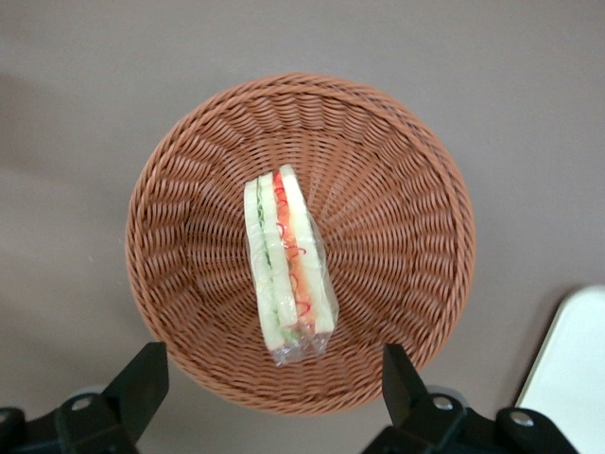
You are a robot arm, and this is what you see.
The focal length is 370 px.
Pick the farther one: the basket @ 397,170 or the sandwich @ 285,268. the basket
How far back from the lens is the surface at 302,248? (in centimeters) 26.3 centimeters
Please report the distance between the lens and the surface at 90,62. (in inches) 13.1 inches
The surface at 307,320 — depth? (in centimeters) 24.3 centimeters
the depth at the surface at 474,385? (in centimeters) 38.6 centimeters
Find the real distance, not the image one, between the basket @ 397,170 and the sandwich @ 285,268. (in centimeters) 14.6 centimeters
